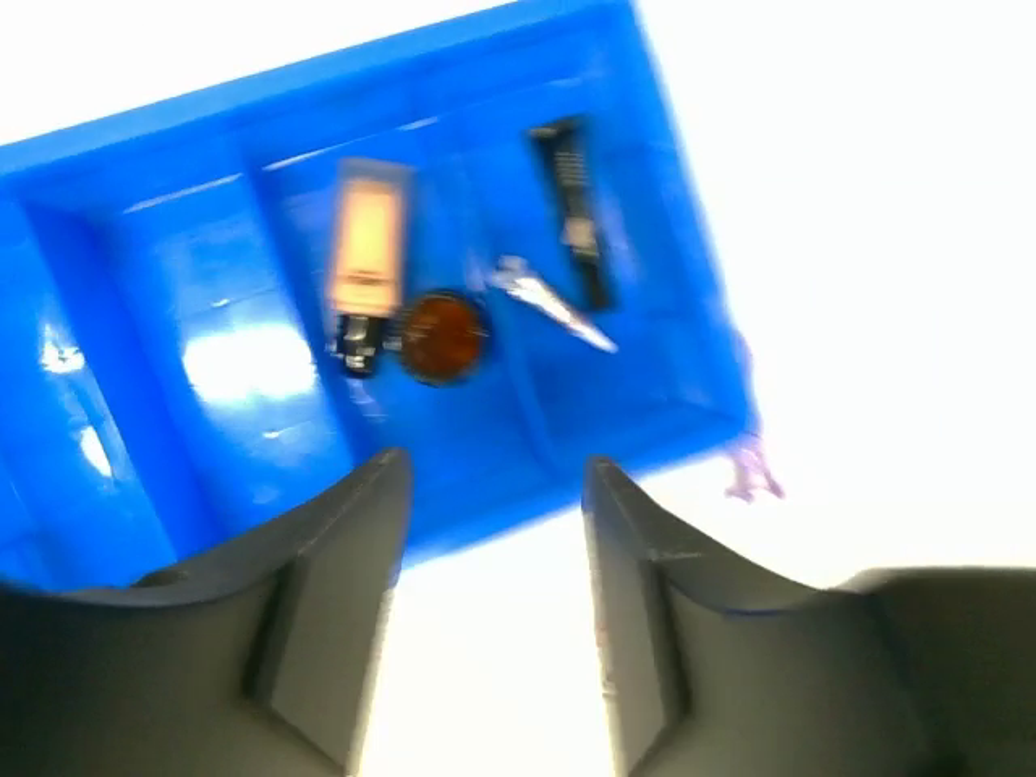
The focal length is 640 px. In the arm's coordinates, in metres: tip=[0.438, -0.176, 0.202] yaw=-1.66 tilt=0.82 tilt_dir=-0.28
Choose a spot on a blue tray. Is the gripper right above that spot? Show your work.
Blue tray: at (178, 405)
Going straight down, the gripper lands at: (440, 398)
Error right in the image ≈ -0.127 m
Error up in the image ≈ -0.002 m
Image right, in the arm's axes = (cos(yaw), sin(yaw)) = (cos(-1.66), sin(-1.66)) = (-0.089, -0.996)
Image up, in the arm's axes = (-sin(yaw), cos(yaw)) = (0.996, -0.089)
Move = error right × image right + error up × image up = -0.127 × (-0.089, -0.996) + (-0.002) × (0.996, -0.089) = (0.009, 0.127) m
New position = tip + move = (0.438, -0.176) + (0.009, 0.127) = (0.447, -0.049) m
Length of the move = √(0.009² + 0.127²) = 0.127 m
Lined up (within 0.02 m)? 0.127 ≥ 0.02, so no
